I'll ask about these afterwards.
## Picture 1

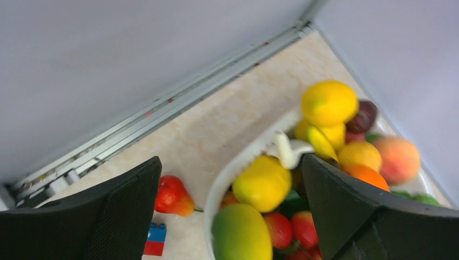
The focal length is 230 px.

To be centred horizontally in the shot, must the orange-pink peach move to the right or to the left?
Left
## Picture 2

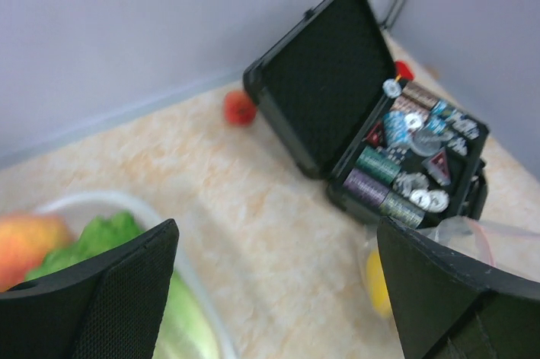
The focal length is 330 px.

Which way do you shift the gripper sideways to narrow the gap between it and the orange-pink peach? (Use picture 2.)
Left
